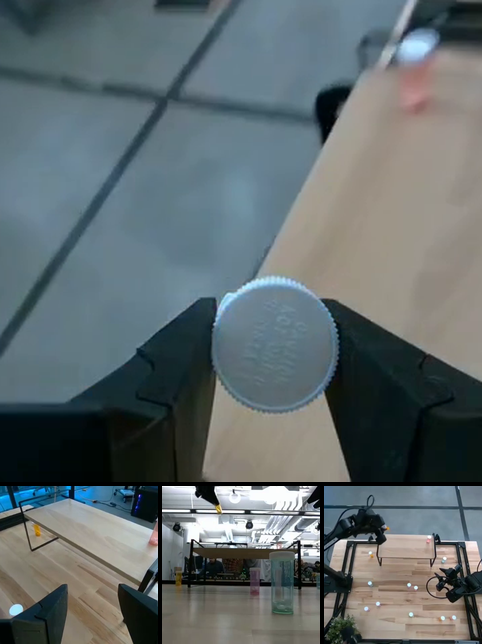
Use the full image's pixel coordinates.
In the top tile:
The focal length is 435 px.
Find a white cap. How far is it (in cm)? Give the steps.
Location: (275, 343)
Edge pixels: (275, 276), (275, 413)
Span in the image = 413 - 276 = 137 px
Real span ≈ 2.8 cm
Depth = focal length × real span / span in the image = 435 × 2.8 / 137 = 8.9 cm
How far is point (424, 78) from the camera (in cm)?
58.3
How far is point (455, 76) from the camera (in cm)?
57.3
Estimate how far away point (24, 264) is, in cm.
190.0
